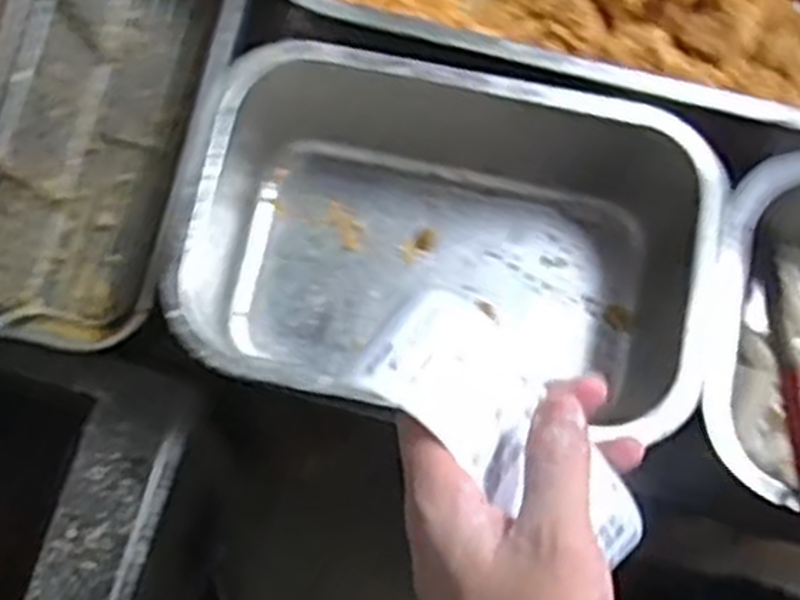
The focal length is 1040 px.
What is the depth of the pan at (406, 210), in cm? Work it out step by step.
Endpoints: (181, 210), (706, 310)
True size ≈ 33.8 cm
Size in the image = √((706 - 181)² + (310 - 210)²) = 534 px
Distance = focal length × true size / size in the image = 1040 × 33.8 / 534 = 65.8 cm
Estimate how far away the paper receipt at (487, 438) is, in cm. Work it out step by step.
Endpoints: (387, 322), (641, 535)
True size ≈ 12.1 cm
Size in the image = √((641 - 387)² + (535 - 322)²) = 331 px
Distance = focal length × true size / size in the image = 1040 × 12.1 / 331 = 38.0 cm
